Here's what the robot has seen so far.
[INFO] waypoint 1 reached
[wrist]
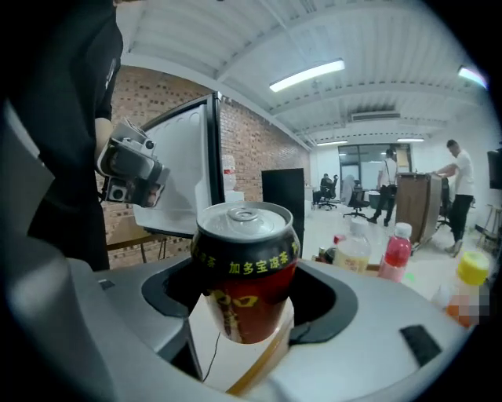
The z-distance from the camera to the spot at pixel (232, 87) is 189 centimetres.
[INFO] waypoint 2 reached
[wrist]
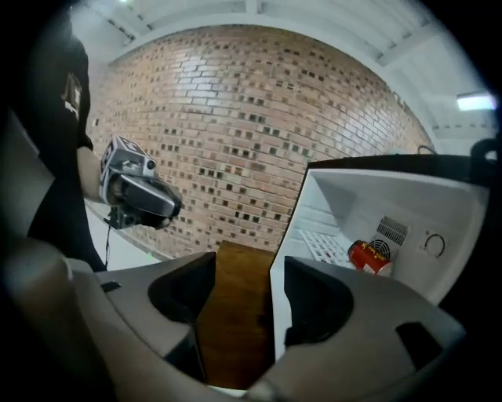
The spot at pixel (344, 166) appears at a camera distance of 19 centimetres.
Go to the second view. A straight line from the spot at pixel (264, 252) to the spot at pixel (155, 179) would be 63 centimetres long.
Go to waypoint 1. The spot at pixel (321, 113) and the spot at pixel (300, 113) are 62 centimetres apart.
